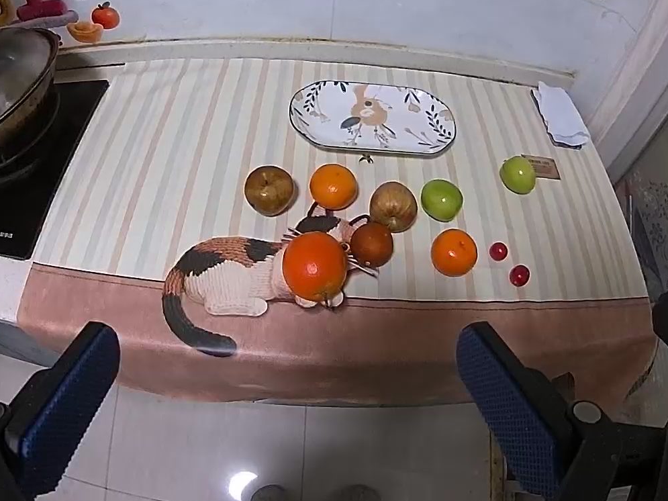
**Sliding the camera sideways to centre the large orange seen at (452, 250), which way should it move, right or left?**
right

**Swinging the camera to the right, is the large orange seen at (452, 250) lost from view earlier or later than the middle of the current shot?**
later

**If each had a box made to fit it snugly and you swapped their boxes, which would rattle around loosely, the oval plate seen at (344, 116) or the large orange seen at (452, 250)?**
the large orange

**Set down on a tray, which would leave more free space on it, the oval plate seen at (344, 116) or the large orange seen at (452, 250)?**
the large orange

